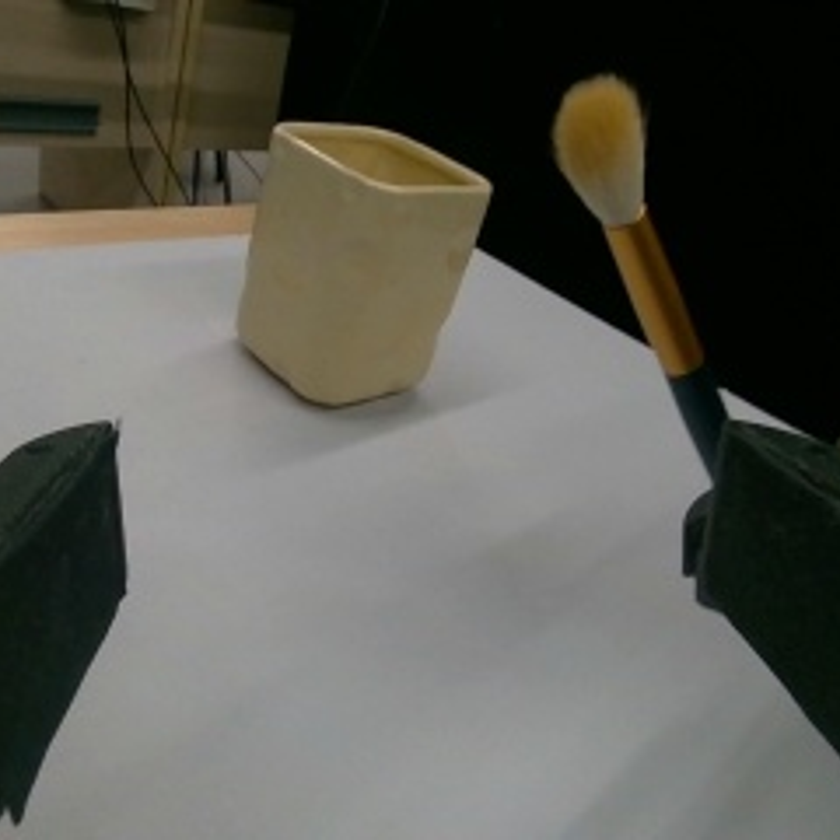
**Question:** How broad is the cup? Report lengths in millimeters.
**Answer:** About 98 millimetres, judging by the image.

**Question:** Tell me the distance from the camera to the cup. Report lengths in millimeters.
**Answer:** Somewhere near 299 millimetres.

